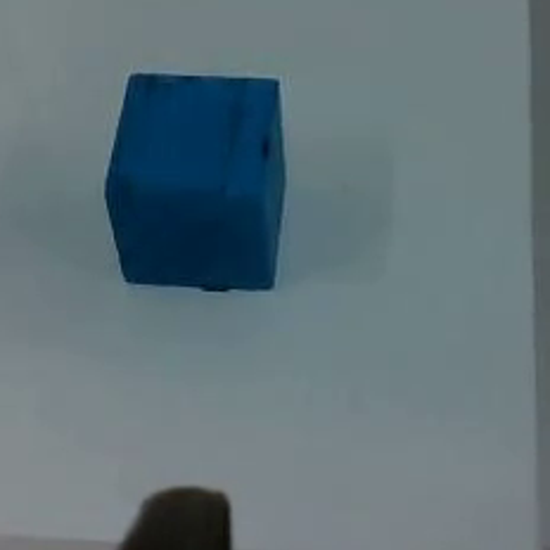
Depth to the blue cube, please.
43.2 centimetres

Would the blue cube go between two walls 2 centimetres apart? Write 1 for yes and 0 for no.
0

